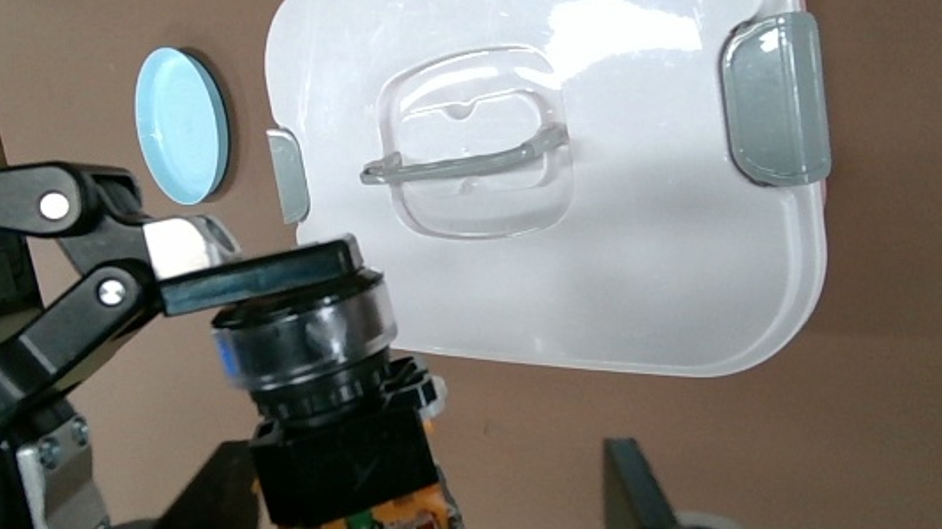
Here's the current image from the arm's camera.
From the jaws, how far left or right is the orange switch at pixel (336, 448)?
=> left 1.4 cm
